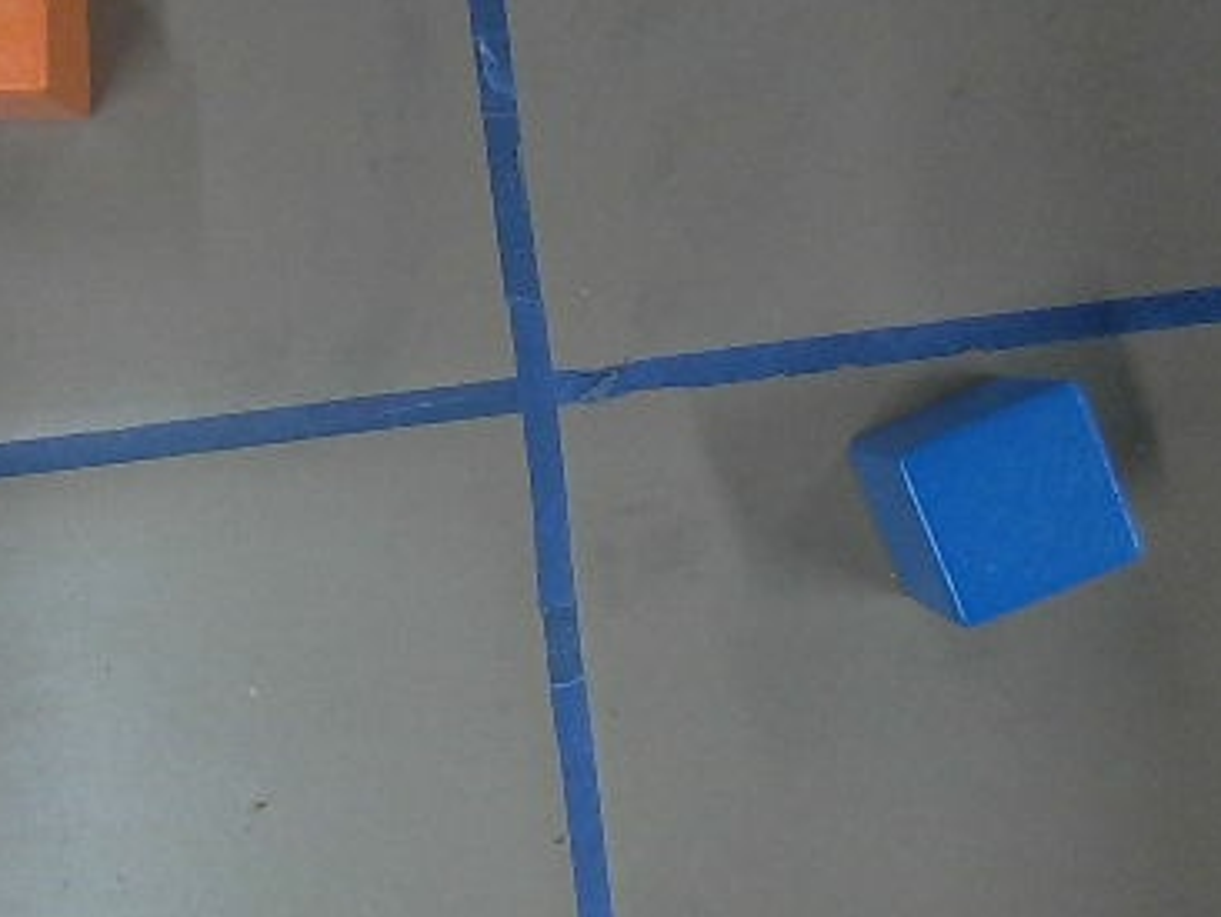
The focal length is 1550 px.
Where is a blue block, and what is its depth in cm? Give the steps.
Position in the image: (999, 505)
Edge pixels: (887, 542), (1110, 453)
Apparent span = √((1110 - 887)² + (542 - 453)²) = 240 px
True span ≈ 6.0 cm
Depth = focal length × true span / apparent span = 1550 × 6.0 / 240 = 38.8 cm
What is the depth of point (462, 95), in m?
0.427
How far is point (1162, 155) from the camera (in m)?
0.426
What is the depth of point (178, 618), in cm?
44.7
